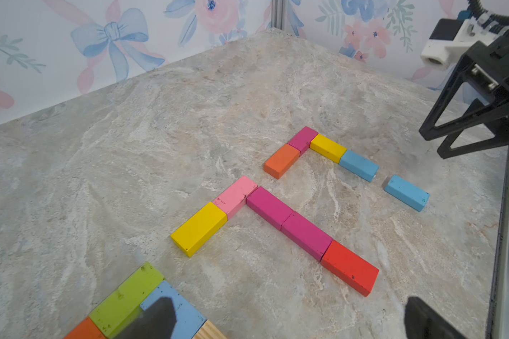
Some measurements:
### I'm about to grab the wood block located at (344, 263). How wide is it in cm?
about 3.2 centimetres

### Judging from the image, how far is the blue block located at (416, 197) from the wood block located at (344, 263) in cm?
about 15.6 centimetres

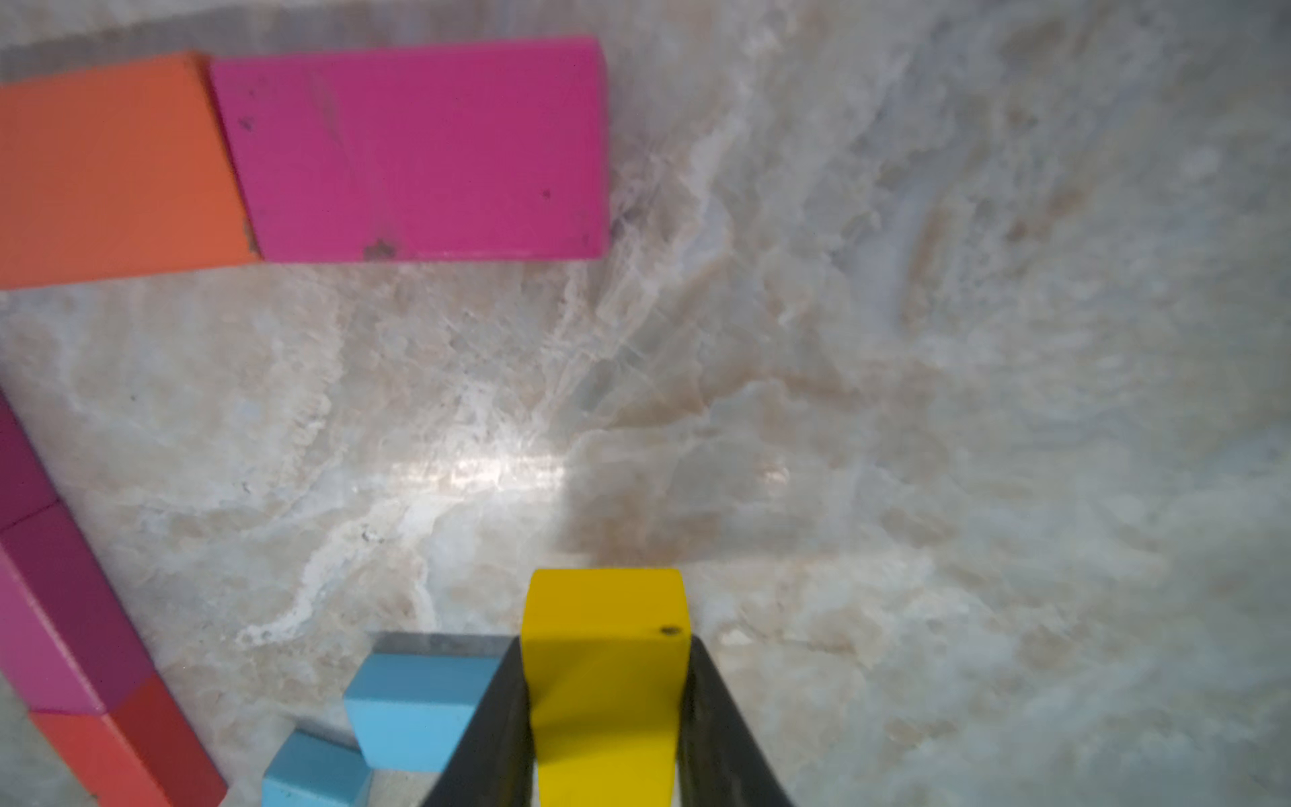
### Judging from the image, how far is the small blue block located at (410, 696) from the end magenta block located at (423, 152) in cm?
about 12.5 centimetres

